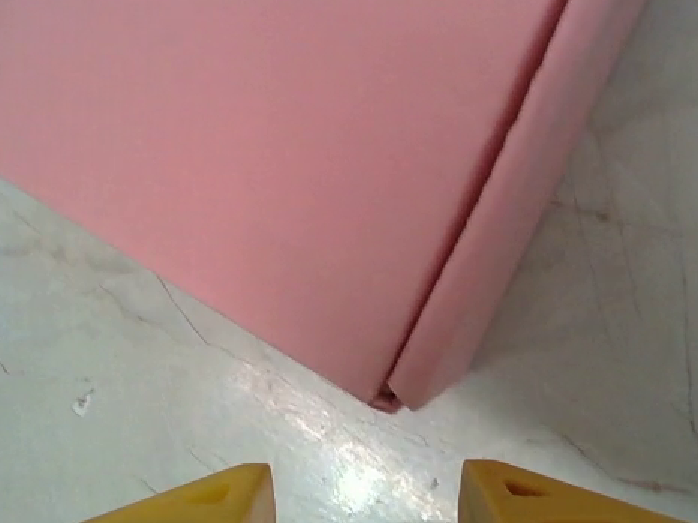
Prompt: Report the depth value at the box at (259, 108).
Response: Approx. 0.102 m.

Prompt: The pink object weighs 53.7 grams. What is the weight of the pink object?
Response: 53.7 grams

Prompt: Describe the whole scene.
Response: A flat pink object with a folded edge or flap along one side lies on a pale, marble-like surface with dark cracks or veins. Two yellow gripper fingertips show at the bottom of the view, and light reflects off the surface between them.

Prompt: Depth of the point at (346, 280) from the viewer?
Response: Approx. 0.094 m.

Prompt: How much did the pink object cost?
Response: Can't tell from the photo.

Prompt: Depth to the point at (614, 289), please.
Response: Approx. 0.116 m.

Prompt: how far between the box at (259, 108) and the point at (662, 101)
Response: Approx. 0.077 m.

